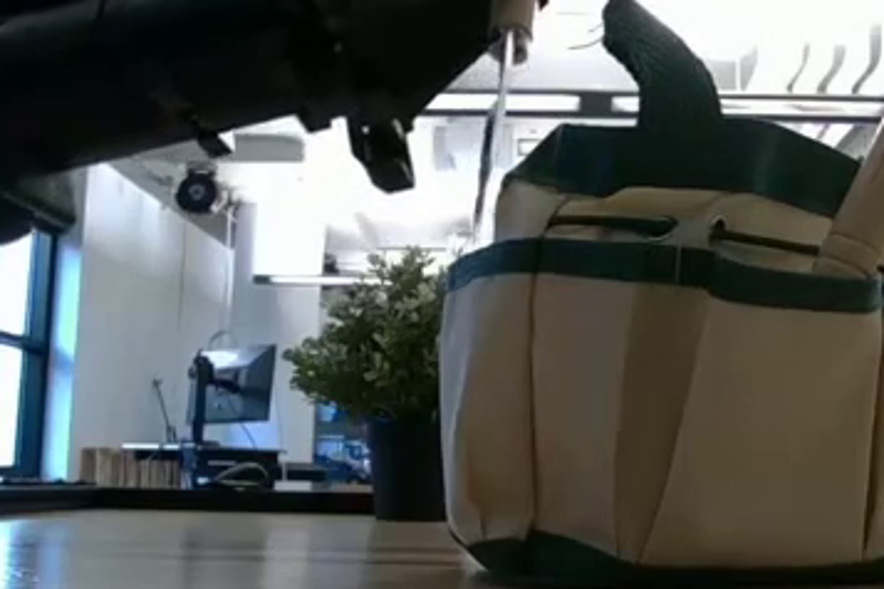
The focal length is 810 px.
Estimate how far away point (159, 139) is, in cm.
31.2
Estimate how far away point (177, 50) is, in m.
0.283
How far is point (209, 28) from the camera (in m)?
0.281
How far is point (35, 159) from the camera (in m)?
0.303
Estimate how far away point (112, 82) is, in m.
0.287
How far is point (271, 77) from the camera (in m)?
0.289
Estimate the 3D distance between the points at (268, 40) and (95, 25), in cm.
6.3
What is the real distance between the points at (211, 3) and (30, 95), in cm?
7.4
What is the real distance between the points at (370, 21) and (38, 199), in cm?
14.4
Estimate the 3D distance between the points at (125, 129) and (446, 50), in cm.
12.4
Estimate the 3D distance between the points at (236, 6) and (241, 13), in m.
0.003
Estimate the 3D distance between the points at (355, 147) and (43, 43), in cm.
11.7
